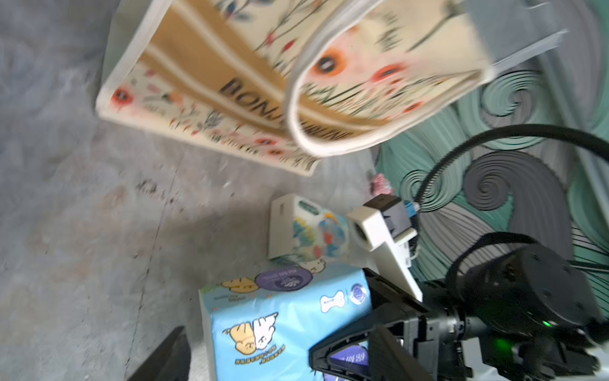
how far away is pixel <120, 63> from the camera in this shot
(Unit: metres) Number only.
Answer: 0.210
Work out how far pixel <522, 295> is from the camera's viewpoint. (Unit: metres) Number only.
Answer: 0.217
Measure the straight-line distance from pixel <120, 63> to pixel <407, 17>. (Unit: metres) Number only.
Answer: 0.231
Based on this photo, what's the distance between pixel <74, 33> and pixel <522, 295>? (Unit: metres) Number only.
Answer: 0.492
which one is more distant pixel <407, 17> or pixel <363, 73>
Answer: pixel <363, 73>
Estimate the camera's range to pixel <404, 379>. (Unit: metres) Number only.
Answer: 0.073
